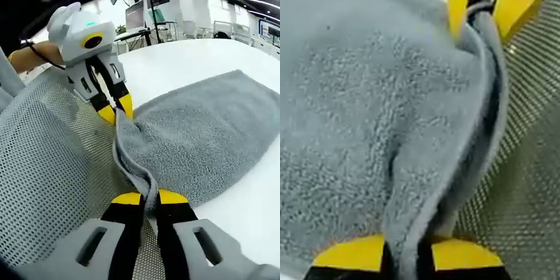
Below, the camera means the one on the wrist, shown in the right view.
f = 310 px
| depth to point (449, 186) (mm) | 115 |
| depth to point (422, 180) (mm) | 119 |
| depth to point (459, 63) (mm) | 149 |
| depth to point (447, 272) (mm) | 87 |
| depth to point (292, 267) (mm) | 117 |
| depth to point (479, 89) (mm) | 135 |
